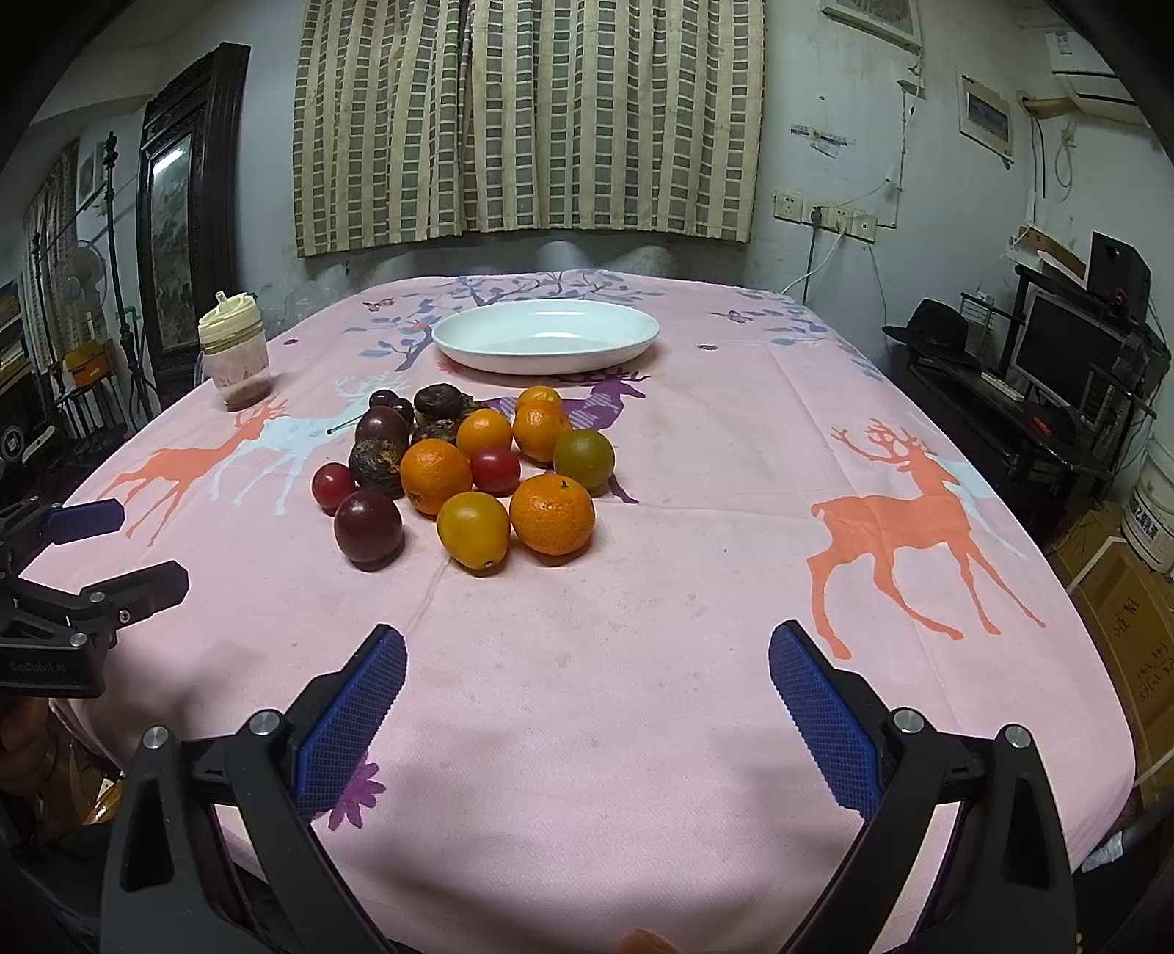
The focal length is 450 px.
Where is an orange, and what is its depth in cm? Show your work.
Position in the image: (552, 511)
Edge pixels: (511, 503), (593, 525)
Apparent size = sqrt((593 - 511)^2 + (525 - 503)^2) = 85 px
Real size: about 4.2 cm
Distance = focal length * real size / apparent size = 450 * 4.2 / 85 = 22.2 cm
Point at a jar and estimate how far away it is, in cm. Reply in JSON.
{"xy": [234, 349], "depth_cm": 35.9}
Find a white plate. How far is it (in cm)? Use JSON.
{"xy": [548, 336], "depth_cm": 53.0}
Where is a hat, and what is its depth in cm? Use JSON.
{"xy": [935, 332], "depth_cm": 93.1}
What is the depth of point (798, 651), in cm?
9.1
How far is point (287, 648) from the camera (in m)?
0.174
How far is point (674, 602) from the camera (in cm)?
20.7
